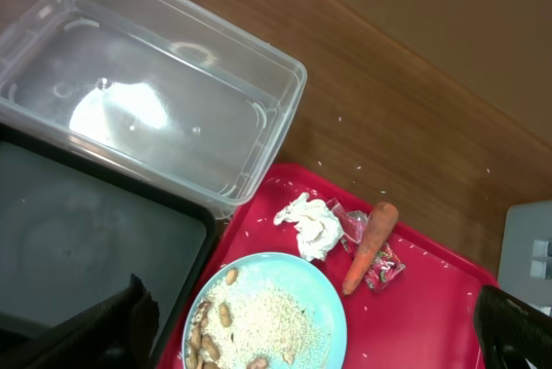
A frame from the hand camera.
Q: Imagine wiping the image blank with a sideways stroke beginning at the left border. Does the black tray at (152, 206) vanish ahead of the centre point?
A: yes
Q: Is a small leftward camera yaw a good way to centre the black tray at (152, 206)?
A: yes
